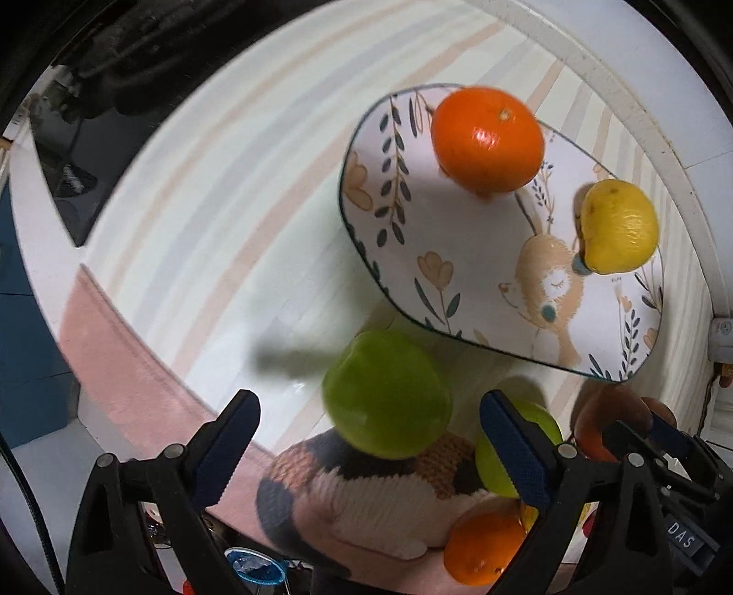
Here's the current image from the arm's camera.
viewer distance to pixel (536, 329)	14.5 cm
the green apple seen at (386, 394) depth	10.4 cm
distance camera to the floral oval plate seen at (462, 256)	14.7 cm
sensor-to-pixel (401, 271) distance	13.3 cm
viewer distance to pixel (527, 218)	15.1 cm
camera range to pixel (261, 512)	14.6 cm
depth of pixel (455, 201)	14.7 cm
range to pixel (155, 145)	13.8 cm
